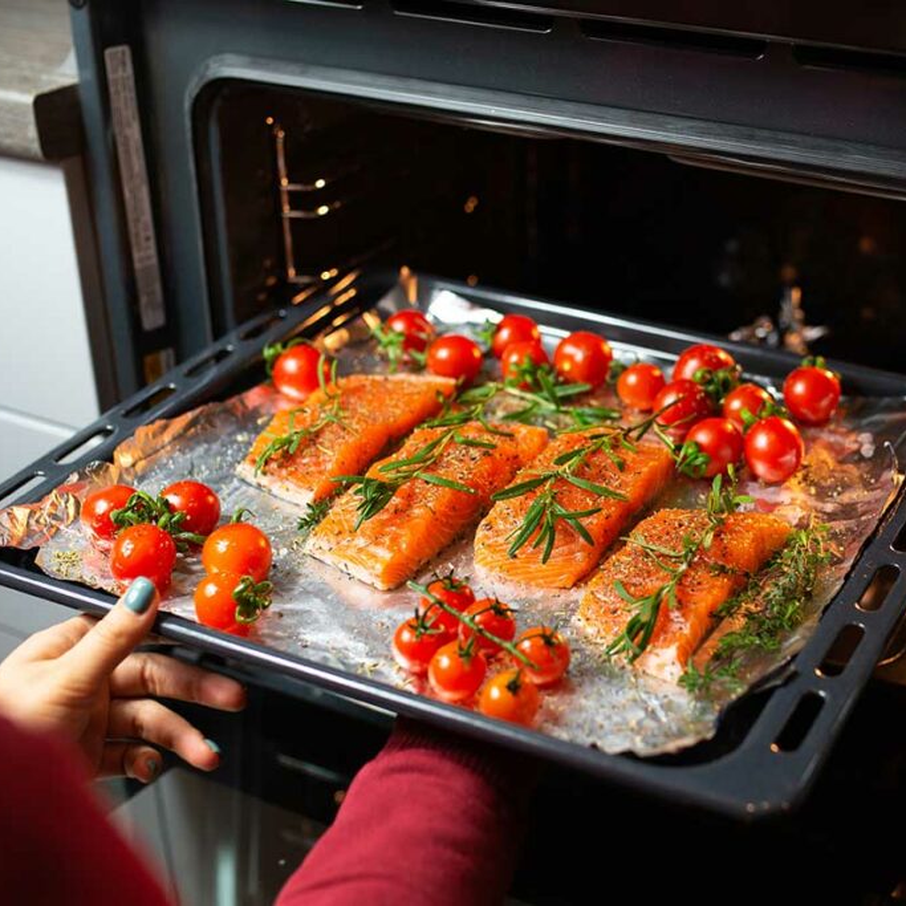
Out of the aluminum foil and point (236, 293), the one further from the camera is point (236, 293).
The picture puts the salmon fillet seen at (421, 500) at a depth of 97.9 centimetres.
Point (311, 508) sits 100.7 centimetres from the camera.
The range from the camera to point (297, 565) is 97.3 centimetres.
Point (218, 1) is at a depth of 100.0 centimetres.
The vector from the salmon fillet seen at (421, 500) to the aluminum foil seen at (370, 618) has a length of 7.1 centimetres.
